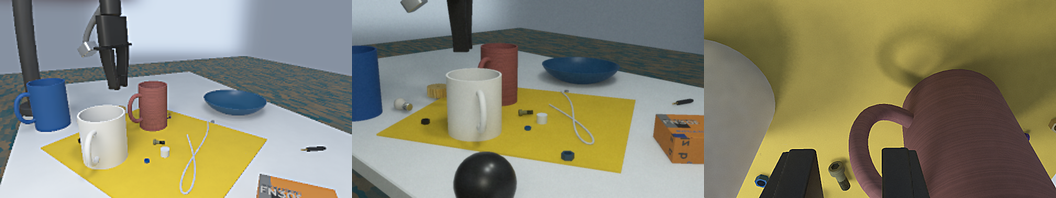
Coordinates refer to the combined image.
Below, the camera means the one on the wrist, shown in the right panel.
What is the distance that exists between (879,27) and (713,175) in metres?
0.12

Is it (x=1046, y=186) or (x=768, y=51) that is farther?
(x=768, y=51)

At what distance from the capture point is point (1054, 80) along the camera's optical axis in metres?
0.21

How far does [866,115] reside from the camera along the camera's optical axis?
16.9 cm

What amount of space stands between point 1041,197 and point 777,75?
6.45 inches

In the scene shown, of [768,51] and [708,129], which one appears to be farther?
[768,51]

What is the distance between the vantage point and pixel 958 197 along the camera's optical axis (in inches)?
4.98

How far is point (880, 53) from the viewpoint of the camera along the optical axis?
197mm

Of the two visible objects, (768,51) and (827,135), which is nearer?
(768,51)

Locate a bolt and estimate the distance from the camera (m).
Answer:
(839, 173), 0.242 m

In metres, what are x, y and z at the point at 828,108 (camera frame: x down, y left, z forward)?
(0.006, 0.036, 0.221)

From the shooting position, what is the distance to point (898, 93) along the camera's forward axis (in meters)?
0.21

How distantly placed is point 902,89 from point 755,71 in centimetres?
9.6

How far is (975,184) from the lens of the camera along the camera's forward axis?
0.419 ft

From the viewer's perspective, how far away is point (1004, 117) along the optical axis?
0.546ft

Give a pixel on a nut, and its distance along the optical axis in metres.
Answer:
(761,182), 0.262 metres

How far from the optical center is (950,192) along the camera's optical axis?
13.0 centimetres

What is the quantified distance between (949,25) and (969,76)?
0.03 metres

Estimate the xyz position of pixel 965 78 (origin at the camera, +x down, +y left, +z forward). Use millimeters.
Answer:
(-13, -53, 193)

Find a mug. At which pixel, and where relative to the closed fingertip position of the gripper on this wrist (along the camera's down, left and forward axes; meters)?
(956, 140), offset (-0.006, -0.046, 0.049)
